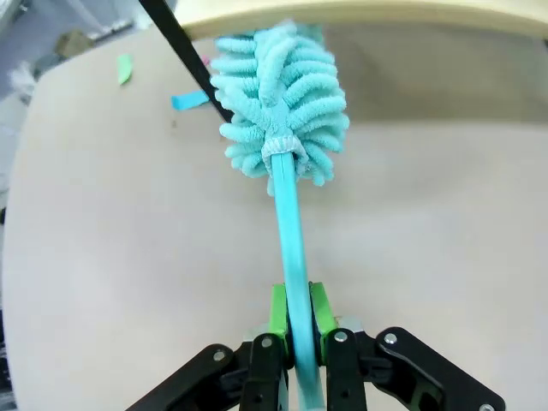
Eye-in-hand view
(1) If you stretched a string from point 338,346 straight to the soft duster seen at 278,103, how long would it be, in cm?
Solution: around 9.9 cm
(2) How far into the scene is the soft duster seen at 278,103, counting from the camera, in cm?
Solution: around 12.8 cm
(3) What is the distance between the camera and point 499,199, in cm?
Solution: around 23.6 cm
(4) Say which is nearer to the lens: point 326,230 or point 338,346.
Solution: point 338,346
(5) In this photo, does point 181,99 lie less than 20 cm from the point the shot was taken from?
Solution: no
(6) how much behind point 337,380 is point 275,339
Use cm.
Solution: around 2.4 cm
(7) Using depth, how far is point 326,230 from point 499,199, in cm?
Solution: around 16.8 cm
